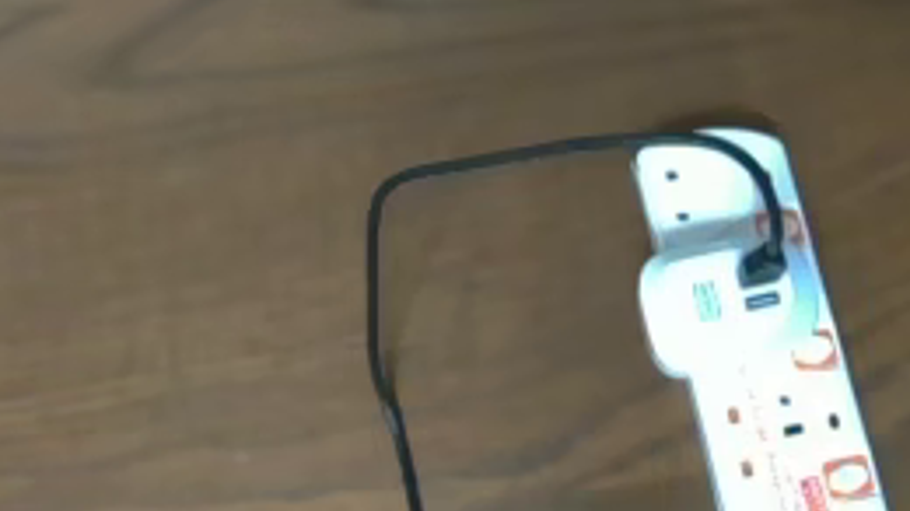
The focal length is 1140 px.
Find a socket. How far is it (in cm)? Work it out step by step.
Location: (775, 390)
Endpoints: (691, 392), (846, 348)
Size in pixels = √((846 − 691)² + (392 − 348)²) = 161 px
Actual size ≈ 6.7 cm
Distance = focal length × actual size ÷ size in pixels = 1140 × 6.7 ÷ 161 = 47.4 cm
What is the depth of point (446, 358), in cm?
51.2
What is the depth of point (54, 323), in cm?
53.2
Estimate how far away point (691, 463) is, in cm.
49.1
